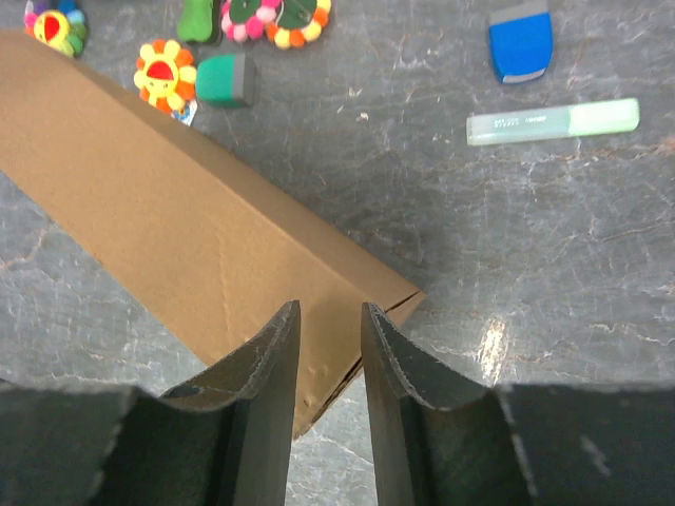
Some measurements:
- Tell me how far it is between the paper box near 158,211 and point 359,430. Answer in cm. No need to be exact.
- ~25 centimetres
- Kindly provide the distance between point 198,423 and point 553,171. Answer in cm. No need to be exact.
- ~33 centimetres
- Judge whether point 635,113 lies more than 10 centimetres away from the camera.
- Yep
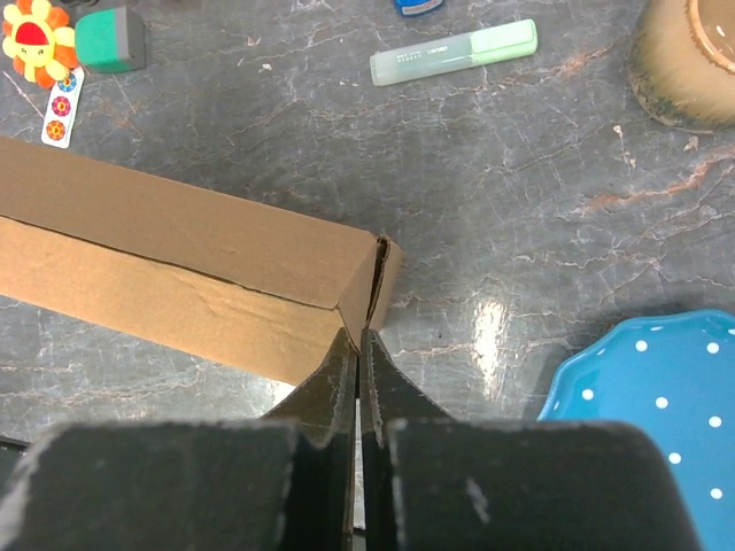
- Tell me how far it is between the green highlighter near 454,52 and point 580,53. Answer in cm. No need to be exact.
- ~9 centimetres
- Kindly provide the distance between point 694,286 and point 701,189. Answer in cm. No need to be exact.
- ~7 centimetres
- Judge whether the green highlighter near 454,52 lies more than 20 centimetres away from the camera.
- Yep
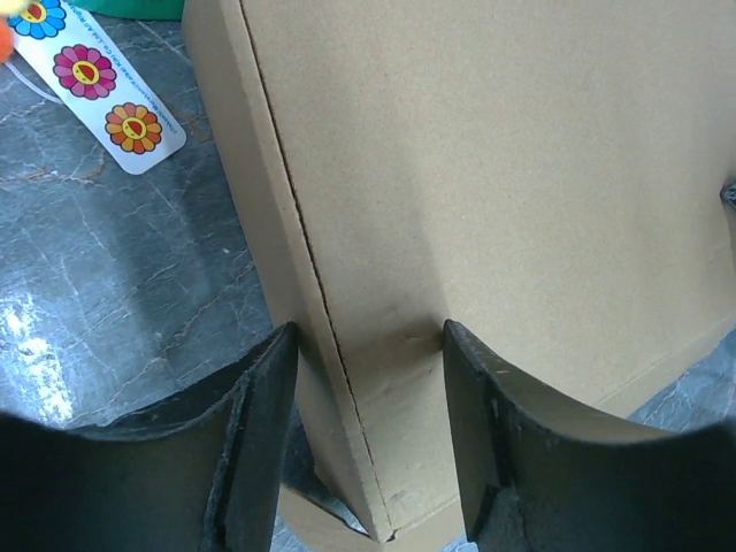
- Tell me how far it is between the flower sticker strip near 115,109 and point 530,344. Answer in cm. No need to be exact.
- ~17 centimetres
- Kindly provide the distance between point 271,367 and point 236,273. Answer in cm. No need to be exact.
- ~7 centimetres
- Judge whether point 236,273 lies more than 8 centimetres away from the camera.
- Yep
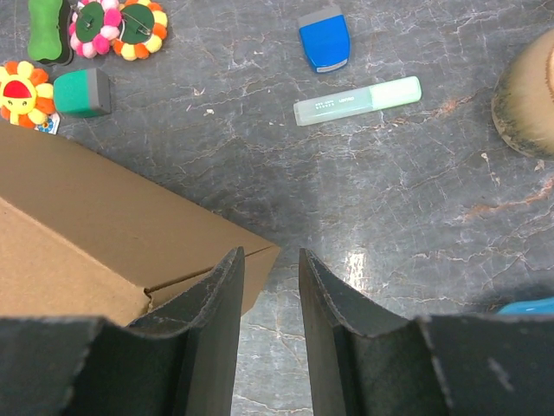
- Tell me how far it is between point 320,389 and the pale green highlighter pen near 357,100. Answer in cm. No need to be exact.
- ~28 centimetres
- Kindly provide the distance between the grey marbled table near 415,199 and the blue rectangular block near 323,39. Answer in cm. No need to be exact.
- ~17 centimetres
- Judge whether the blue rectangular block near 323,39 lies more than 60 centimetres away from the camera.
- Nope
